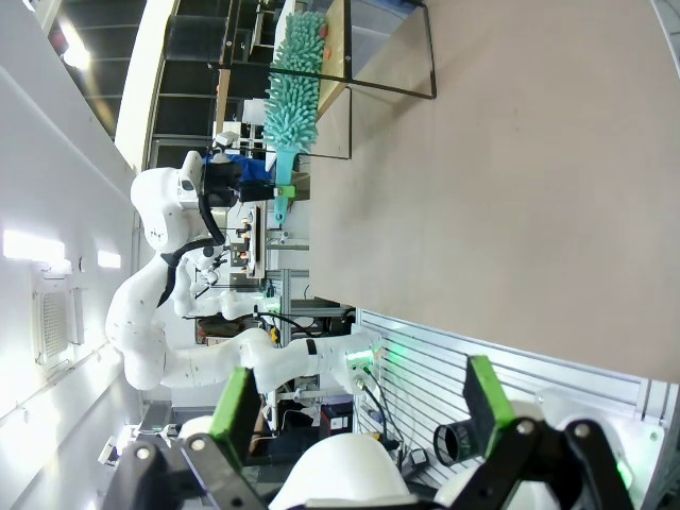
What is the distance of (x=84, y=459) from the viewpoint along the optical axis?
2.711 metres

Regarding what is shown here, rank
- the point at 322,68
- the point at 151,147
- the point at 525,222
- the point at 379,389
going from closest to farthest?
the point at 525,222, the point at 322,68, the point at 379,389, the point at 151,147

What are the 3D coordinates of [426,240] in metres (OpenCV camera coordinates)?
(0.141, -0.036, 0.619)

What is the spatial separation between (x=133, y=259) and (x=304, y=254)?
10.621 ft

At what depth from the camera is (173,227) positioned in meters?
0.739

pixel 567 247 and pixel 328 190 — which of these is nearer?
pixel 567 247

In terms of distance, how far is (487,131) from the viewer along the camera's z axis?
466mm

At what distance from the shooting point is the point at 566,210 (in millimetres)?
349

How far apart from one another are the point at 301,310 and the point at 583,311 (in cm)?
239.6

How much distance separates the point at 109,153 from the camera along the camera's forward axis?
3.748 metres

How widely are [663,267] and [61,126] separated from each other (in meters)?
3.484

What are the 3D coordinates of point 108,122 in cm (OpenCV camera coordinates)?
(-353.5, -213.3, 483.0)

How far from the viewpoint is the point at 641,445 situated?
0.321m

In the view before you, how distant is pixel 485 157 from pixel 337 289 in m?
0.647

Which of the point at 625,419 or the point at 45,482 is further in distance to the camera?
the point at 45,482

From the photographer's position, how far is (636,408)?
33.9 centimetres

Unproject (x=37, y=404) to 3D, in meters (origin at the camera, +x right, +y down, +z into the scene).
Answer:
(-2.139, 1.000, 1.961)

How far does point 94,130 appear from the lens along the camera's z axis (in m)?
3.152

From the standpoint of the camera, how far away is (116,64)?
4.611m

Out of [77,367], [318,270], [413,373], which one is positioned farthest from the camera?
[77,367]

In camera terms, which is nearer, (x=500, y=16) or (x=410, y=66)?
(x=500, y=16)

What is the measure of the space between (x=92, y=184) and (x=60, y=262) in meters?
1.163

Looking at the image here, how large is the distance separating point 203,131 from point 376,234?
5615mm
